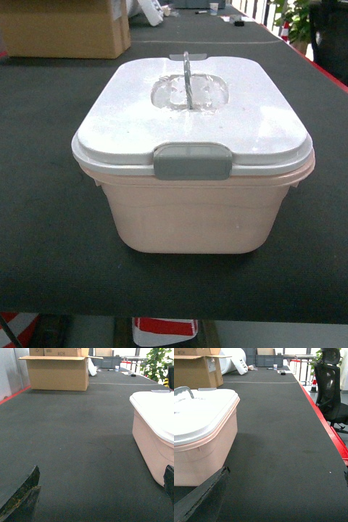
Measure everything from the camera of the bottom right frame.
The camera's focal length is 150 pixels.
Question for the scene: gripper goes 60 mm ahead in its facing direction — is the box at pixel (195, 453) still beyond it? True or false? true
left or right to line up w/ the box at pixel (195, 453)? left
